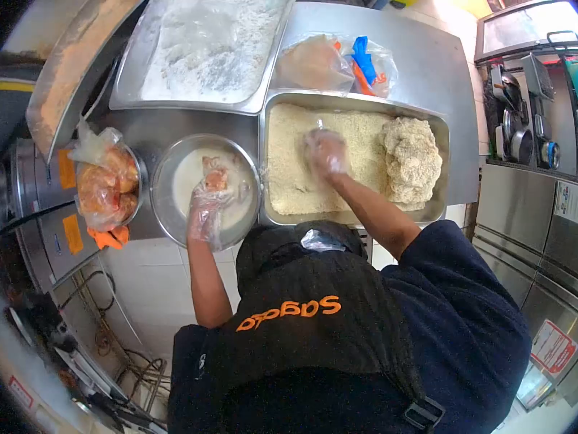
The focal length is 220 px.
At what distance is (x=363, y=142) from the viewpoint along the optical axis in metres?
0.564

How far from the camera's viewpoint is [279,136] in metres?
0.512

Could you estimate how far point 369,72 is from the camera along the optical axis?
438 mm

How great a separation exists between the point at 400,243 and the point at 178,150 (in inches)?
21.33

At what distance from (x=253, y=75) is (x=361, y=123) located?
31.9 centimetres

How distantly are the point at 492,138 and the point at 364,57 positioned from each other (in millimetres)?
1822

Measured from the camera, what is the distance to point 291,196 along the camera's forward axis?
22.28 inches

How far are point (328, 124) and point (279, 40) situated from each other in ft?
0.987

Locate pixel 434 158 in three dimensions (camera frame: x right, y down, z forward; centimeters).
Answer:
(33.8, -13.6, 42.7)

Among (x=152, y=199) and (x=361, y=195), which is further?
(x=152, y=199)

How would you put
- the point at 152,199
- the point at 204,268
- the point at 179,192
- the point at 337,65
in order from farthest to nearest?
the point at 179,192 > the point at 152,199 > the point at 204,268 > the point at 337,65

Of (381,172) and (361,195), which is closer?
(361,195)

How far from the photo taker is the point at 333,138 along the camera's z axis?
510mm

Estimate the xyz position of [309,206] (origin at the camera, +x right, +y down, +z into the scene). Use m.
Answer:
(0.053, -0.028, 0.580)

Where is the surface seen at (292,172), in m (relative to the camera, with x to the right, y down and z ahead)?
(0.010, -0.110, 0.547)

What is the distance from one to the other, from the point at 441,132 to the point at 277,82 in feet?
1.633

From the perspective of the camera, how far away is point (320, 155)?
1.630 feet

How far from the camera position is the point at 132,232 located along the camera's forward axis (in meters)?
1.847

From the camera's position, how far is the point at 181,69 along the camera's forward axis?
0.366 meters

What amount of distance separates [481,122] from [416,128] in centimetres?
174.1

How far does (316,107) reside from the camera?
1.711 feet

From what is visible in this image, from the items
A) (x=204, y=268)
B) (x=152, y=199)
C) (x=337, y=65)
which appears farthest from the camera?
(x=152, y=199)
